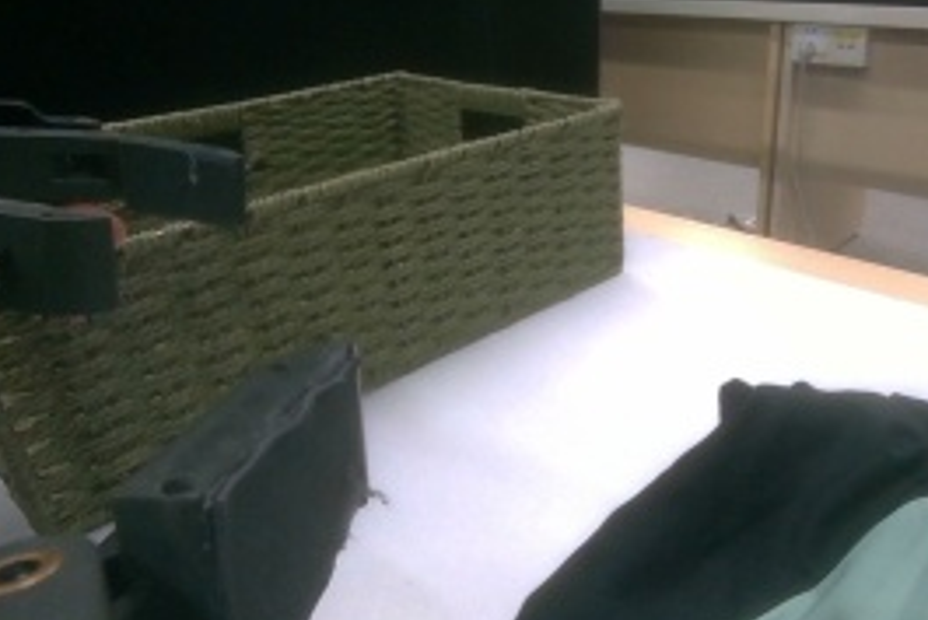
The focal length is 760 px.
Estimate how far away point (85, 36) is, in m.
0.62
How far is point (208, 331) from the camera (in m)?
0.35
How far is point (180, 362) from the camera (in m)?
0.34
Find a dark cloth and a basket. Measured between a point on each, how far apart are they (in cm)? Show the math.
Dark cloth: at (747, 520), depth ≈ 25.5 cm
Basket: at (435, 222), depth ≈ 42.5 cm
Difference in the image plane ≈ 18.4 cm
Depth difference = 42.5 - 25.5 = 17.0 cm
Total distance = √(difference in the image plane² + depth difference²) = √(18.4² + 17.0²) = 25.1 cm
